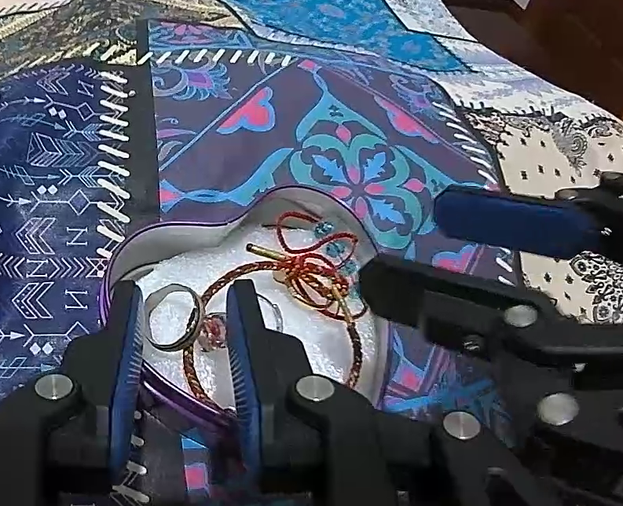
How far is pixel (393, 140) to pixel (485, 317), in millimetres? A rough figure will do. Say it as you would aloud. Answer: One hundred fifty-six millimetres.
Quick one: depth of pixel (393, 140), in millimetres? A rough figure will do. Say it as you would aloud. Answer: Two hundred forty-one millimetres.
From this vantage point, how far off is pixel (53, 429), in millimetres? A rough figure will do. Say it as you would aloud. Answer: Sixty-five millimetres.
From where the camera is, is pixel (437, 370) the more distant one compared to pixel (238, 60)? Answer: No.
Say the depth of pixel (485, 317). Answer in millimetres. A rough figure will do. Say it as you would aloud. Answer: One hundred three millimetres.
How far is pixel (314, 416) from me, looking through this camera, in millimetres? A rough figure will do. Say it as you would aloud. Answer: Seventy-seven millimetres.
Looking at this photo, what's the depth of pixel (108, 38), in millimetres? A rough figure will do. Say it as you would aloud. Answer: Two hundred nineteen millimetres.
